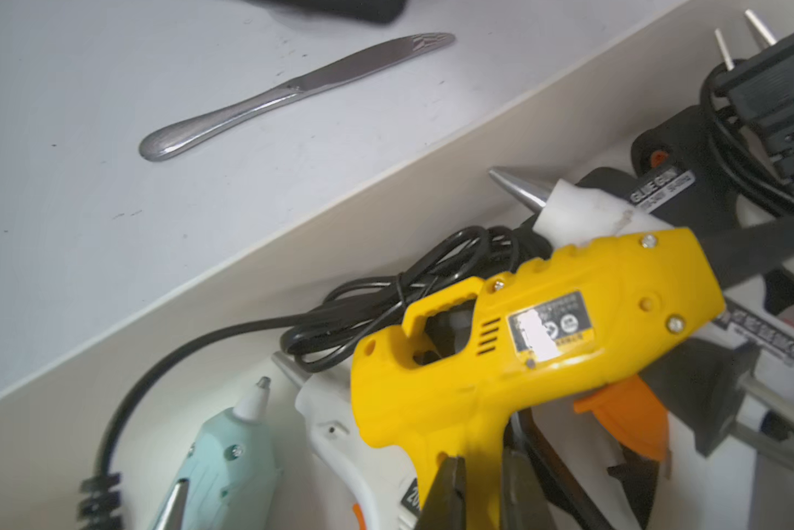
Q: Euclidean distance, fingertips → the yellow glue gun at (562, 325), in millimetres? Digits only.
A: 42
